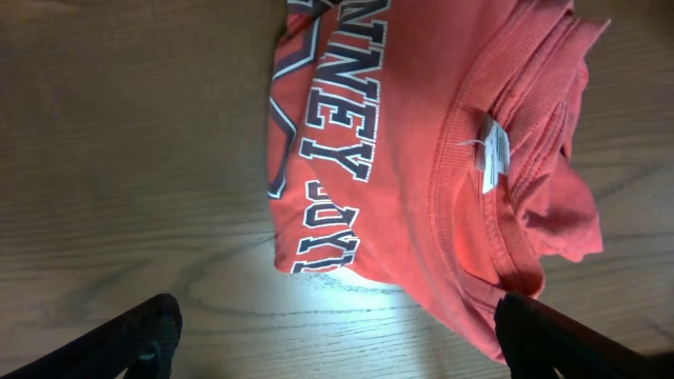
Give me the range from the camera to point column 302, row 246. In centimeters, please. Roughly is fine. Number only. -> 24
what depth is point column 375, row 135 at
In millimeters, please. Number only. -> 198
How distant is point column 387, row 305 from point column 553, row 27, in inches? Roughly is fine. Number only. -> 9
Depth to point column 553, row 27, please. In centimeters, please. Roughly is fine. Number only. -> 17
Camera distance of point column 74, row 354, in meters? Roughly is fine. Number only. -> 0.06
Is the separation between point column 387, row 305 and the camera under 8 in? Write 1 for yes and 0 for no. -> 0
